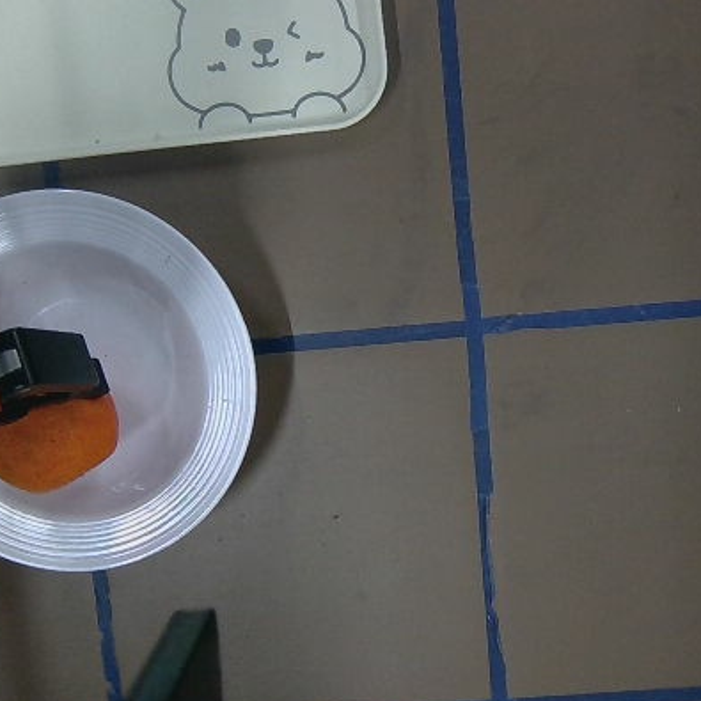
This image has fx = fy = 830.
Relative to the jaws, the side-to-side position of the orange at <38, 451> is 0.20 meters left.
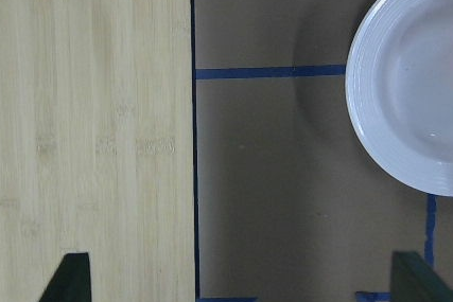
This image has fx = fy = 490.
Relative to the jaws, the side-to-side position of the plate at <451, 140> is 0.23 meters right.
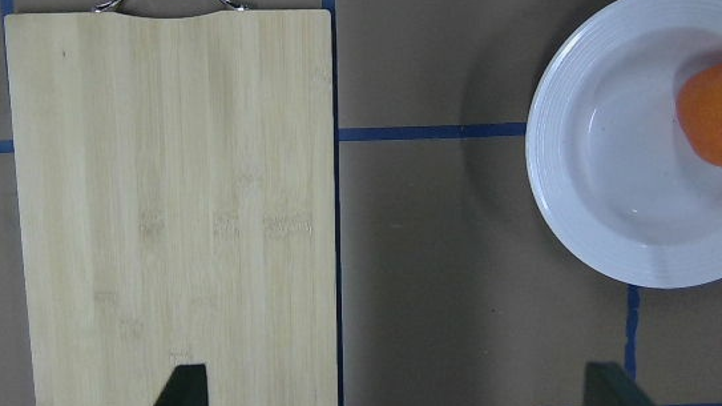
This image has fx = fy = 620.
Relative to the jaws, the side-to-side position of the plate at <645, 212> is 0.22 meters right.
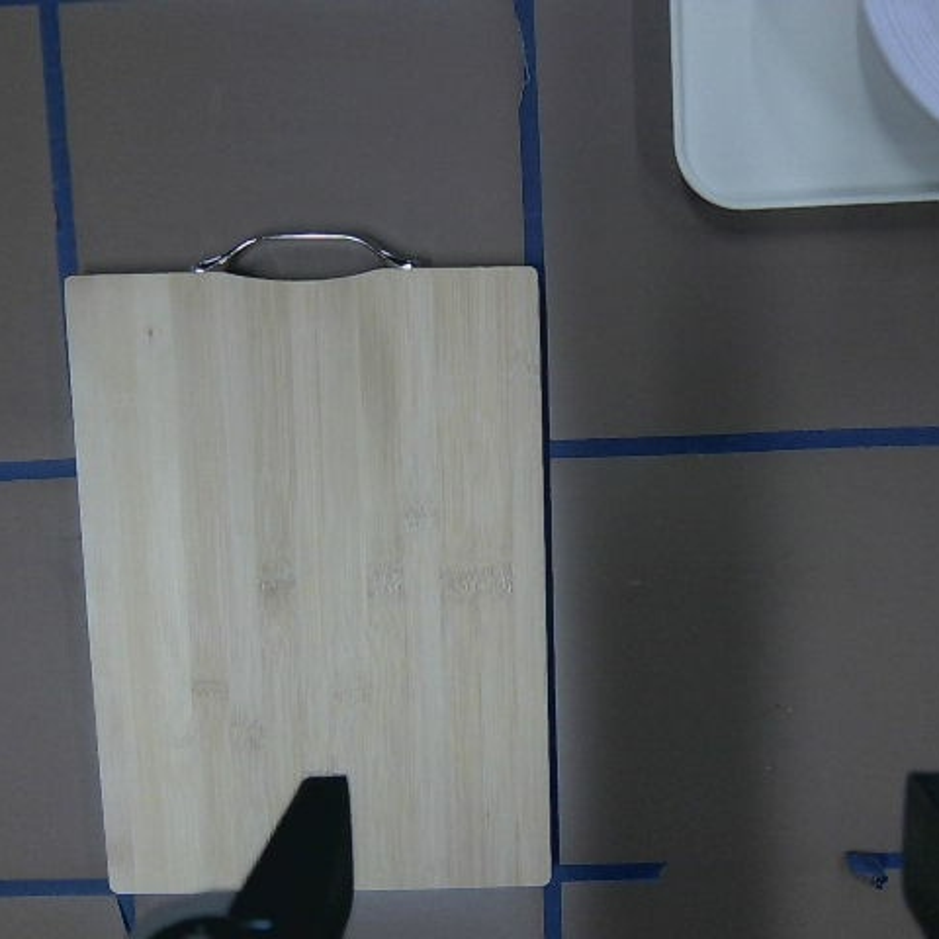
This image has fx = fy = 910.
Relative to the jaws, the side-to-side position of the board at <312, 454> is 0.14 meters left.
